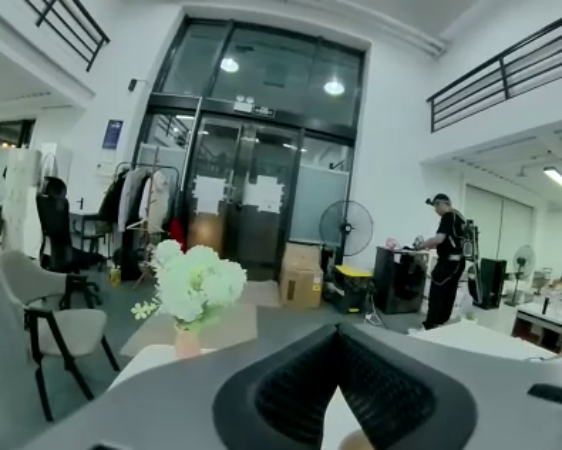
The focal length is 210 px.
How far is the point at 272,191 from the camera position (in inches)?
138.20

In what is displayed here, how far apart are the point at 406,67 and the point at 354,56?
1.074 metres

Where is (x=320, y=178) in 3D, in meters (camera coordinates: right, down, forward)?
(0.657, -0.789, 3.565)

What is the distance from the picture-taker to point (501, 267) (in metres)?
3.086

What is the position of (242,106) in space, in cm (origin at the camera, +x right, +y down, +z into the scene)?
(-68.7, -190.9, 331.7)

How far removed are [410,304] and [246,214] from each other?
2.859 m

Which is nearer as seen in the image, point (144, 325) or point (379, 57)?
point (144, 325)

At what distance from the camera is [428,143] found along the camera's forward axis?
10.296 feet

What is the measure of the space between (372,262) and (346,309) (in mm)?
1138

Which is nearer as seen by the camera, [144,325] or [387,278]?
[144,325]

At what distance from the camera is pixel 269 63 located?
346.8cm

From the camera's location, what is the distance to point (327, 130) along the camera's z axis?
11.277 feet

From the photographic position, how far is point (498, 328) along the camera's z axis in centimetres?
219.2

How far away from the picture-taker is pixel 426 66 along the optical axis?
3.198 m

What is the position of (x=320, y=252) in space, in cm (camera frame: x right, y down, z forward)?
(59.9, 43.0, 325.9)

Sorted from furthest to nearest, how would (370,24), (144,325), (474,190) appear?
(474,190)
(370,24)
(144,325)

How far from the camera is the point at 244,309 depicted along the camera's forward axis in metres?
2.527

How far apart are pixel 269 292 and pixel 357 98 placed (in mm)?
3760

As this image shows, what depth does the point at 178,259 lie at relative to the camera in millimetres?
343

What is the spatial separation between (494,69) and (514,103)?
90.1 cm

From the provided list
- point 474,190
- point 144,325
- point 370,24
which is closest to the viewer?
point 144,325

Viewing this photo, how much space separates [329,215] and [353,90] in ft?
8.300
